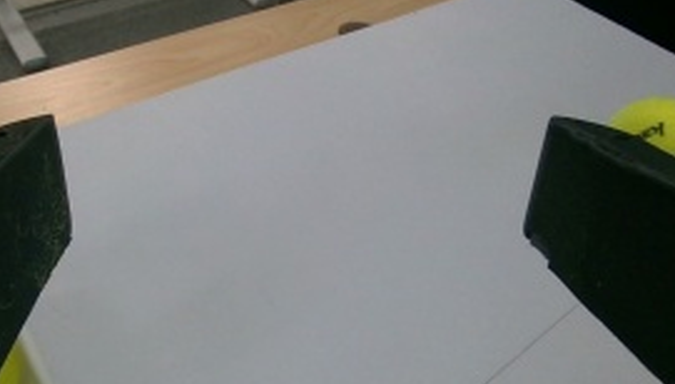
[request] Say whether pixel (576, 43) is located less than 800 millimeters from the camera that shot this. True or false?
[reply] true
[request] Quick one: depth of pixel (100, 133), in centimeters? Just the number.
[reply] 37.0
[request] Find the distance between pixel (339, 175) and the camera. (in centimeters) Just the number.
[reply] 38.4
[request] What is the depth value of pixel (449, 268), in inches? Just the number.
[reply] 13.7
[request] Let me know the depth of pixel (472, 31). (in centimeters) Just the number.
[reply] 56.3
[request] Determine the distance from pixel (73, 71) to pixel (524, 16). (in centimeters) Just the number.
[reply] 46.6
